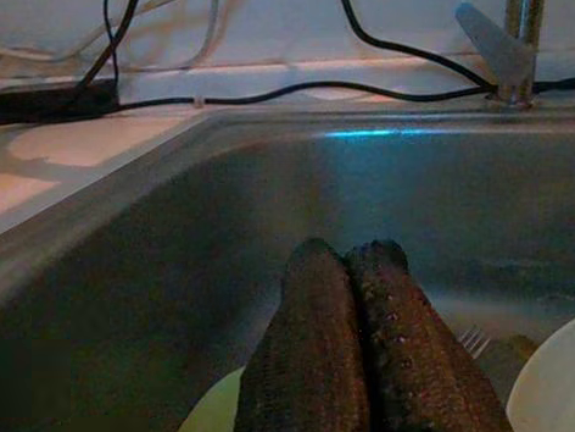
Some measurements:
**How far away does the faucet sit from the point where this was shot? (Unit: centimeters) Format: JSON**
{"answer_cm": 35.7}

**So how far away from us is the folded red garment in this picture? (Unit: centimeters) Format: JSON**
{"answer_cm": null}

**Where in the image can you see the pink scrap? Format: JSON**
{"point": null}

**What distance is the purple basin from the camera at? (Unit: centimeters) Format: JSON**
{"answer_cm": null}

